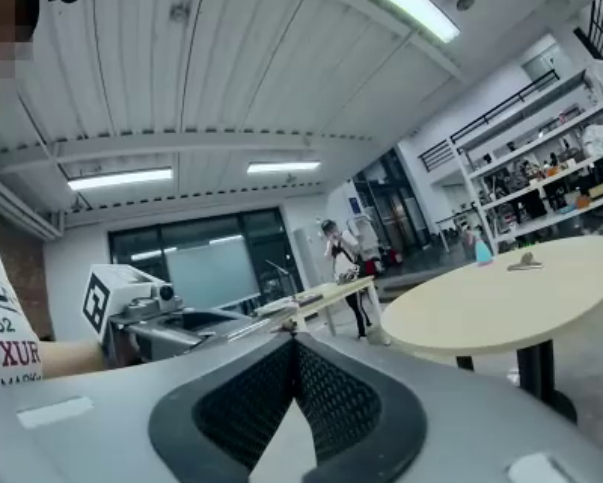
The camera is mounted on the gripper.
the spot at pixel [342, 112] depth value: 9.4 feet
the spot at pixel [440, 196] depth value: 16.6 feet
the spot at pixel [359, 135] depth value: 12.0 feet
the spot at pixel [234, 298] depth value: 13.9 feet
the spot at pixel [407, 266] depth value: 15.5 feet
the spot at pixel [128, 141] depth value: 6.5 feet
the spot at pixel [333, 206] camera distance: 18.0 feet
spatial distance the spot at pixel [333, 206] to the spot at pixel [342, 112]: 9.1 feet
